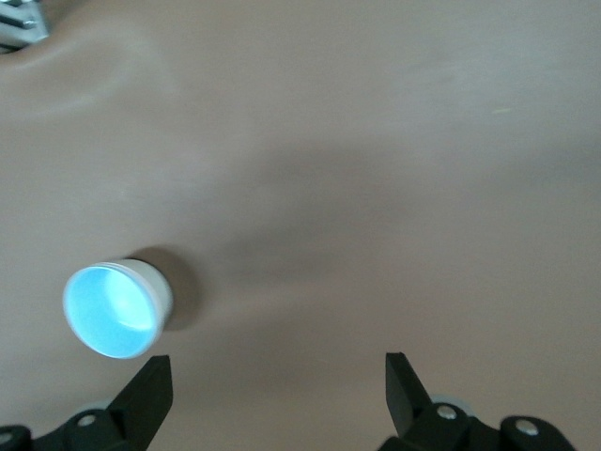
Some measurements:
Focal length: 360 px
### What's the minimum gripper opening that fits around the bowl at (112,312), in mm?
124

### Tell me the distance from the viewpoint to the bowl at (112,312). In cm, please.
47.4

